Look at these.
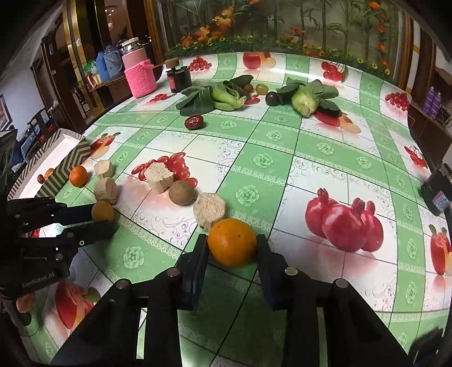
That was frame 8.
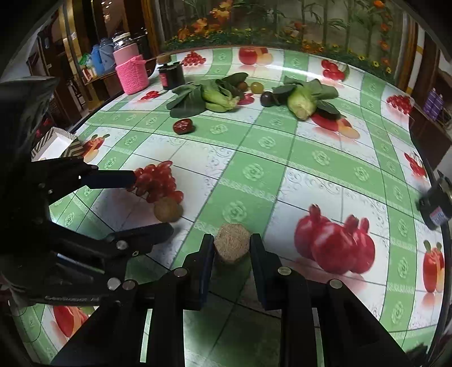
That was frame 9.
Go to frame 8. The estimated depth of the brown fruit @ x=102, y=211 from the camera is 134 millimeters.
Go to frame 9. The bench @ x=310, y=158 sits 184 millimeters from the camera.
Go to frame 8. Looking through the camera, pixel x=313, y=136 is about 208 millimeters away.
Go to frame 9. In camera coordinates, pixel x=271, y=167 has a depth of 178 millimeters.
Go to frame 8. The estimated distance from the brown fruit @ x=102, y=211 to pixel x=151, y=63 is 1484 millimeters.
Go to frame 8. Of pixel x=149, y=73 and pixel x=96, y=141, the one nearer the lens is pixel x=96, y=141.
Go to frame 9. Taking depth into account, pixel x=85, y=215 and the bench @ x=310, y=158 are 282 millimeters apart.
